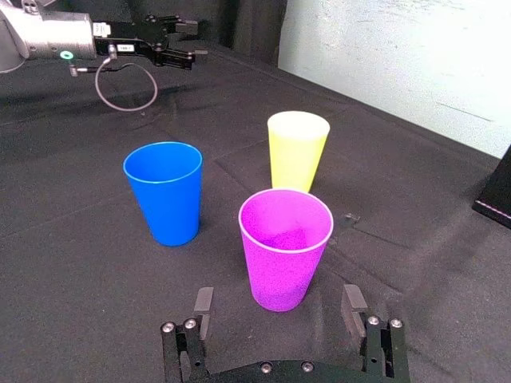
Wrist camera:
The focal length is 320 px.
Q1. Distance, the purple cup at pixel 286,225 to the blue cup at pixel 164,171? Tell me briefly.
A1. approx 13.0 cm

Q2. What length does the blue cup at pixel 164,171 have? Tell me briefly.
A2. I'd say 9.4 cm.

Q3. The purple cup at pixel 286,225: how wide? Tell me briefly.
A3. Something like 5.5 cm.

